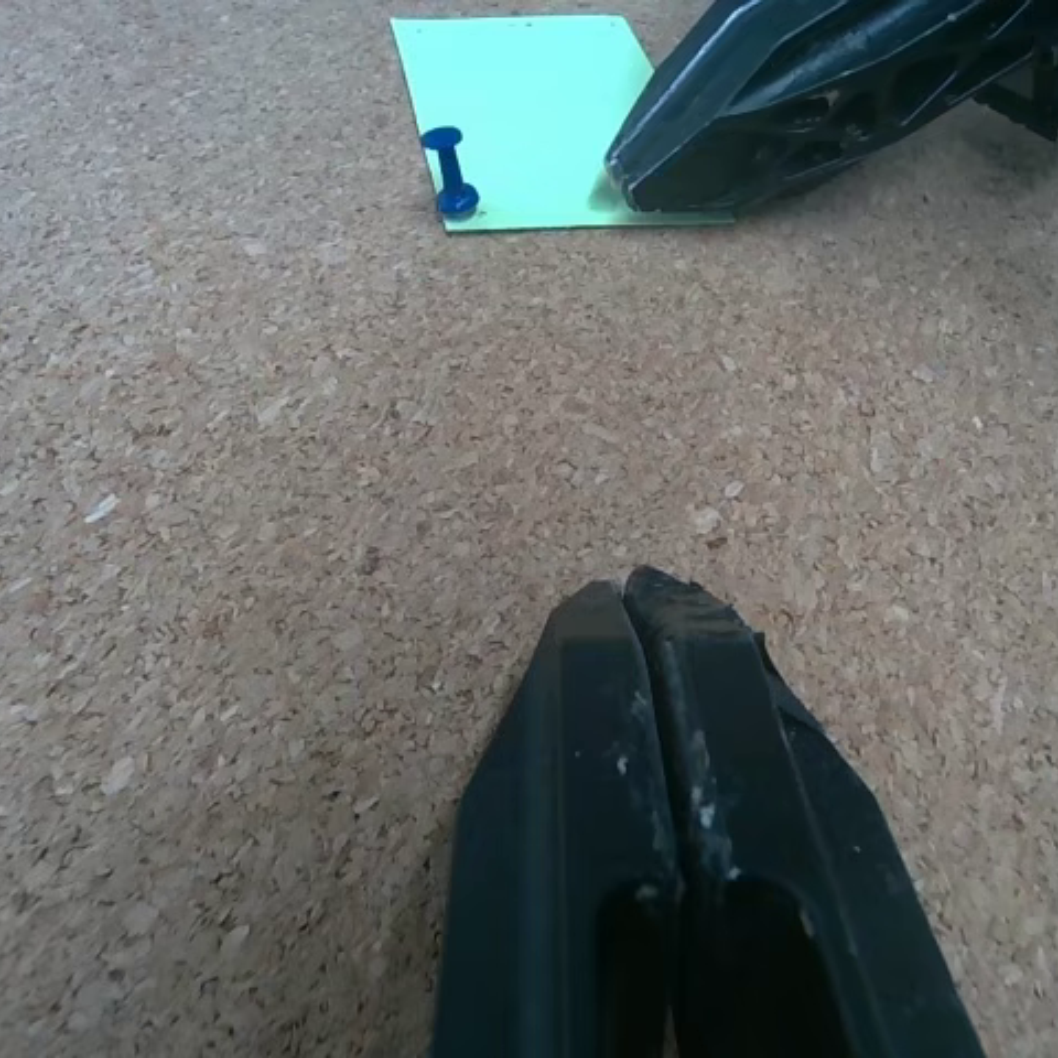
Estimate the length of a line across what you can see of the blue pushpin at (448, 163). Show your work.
Actual span ~ 1.4 cm
Edges: (440, 129), (461, 217)
Apparent span = sqrt((461 - 440)**2 + (217 - 129)**2) = 90 px
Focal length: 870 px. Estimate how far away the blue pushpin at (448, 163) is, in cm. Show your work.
Distance from the camera = focal length * actual span / apparent span = 870 * 1.4 / 90 = 13.5 cm
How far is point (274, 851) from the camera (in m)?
0.089
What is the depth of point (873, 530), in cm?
11.9
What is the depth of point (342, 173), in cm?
15.6
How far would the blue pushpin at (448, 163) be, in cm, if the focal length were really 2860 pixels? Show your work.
Distance from the camera = focal length * actual span / apparent span = 2860 * 1.4 / 90 = 44.5 cm
